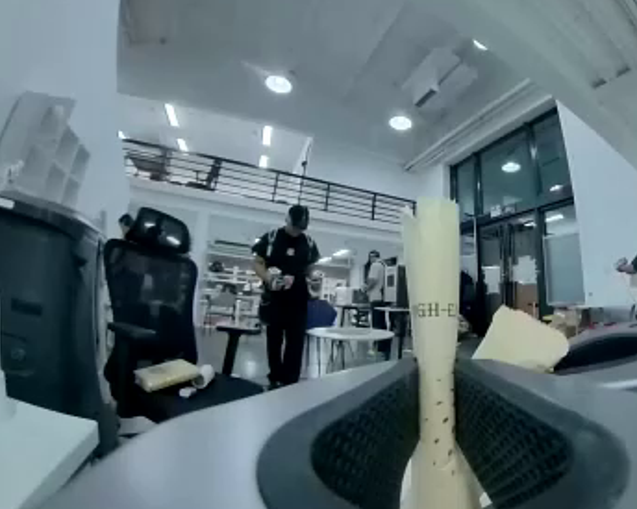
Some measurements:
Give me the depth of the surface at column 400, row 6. Depth: 3.47 m.
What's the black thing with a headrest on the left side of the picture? A mesh office chair
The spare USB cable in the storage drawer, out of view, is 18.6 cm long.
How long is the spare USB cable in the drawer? The spare USB cable is 18.6 cm long.
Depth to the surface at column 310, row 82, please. 5.63 m from the camera.
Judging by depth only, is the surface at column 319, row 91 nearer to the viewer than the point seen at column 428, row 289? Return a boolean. False
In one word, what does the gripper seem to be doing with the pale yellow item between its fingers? Holding
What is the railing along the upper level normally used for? Stopping people from falling
